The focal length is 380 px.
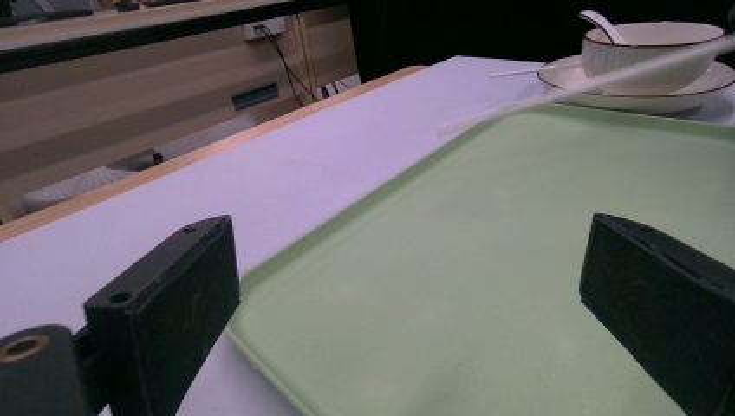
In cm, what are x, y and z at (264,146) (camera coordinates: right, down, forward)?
(-11.6, -7.0, 42.4)

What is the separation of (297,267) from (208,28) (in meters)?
1.04

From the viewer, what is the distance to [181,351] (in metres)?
0.07

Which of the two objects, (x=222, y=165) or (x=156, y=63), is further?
(x=156, y=63)

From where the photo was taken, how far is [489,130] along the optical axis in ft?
1.25

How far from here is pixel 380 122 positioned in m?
0.45

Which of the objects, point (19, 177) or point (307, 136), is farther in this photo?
point (19, 177)

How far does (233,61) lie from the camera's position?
4.493 feet

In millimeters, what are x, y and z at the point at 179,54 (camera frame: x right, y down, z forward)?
(-639, -522, 1269)

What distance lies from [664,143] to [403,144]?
227mm

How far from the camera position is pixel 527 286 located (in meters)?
0.20

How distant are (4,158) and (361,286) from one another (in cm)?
142.5

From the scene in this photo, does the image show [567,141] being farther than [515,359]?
Yes

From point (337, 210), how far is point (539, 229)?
0.476 ft

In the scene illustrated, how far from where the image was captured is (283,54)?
4.794 ft

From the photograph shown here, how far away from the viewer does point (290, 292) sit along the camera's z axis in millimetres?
224

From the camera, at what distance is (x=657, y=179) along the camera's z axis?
274mm

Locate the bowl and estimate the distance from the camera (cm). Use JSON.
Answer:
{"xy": [650, 52], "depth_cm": 32.8}
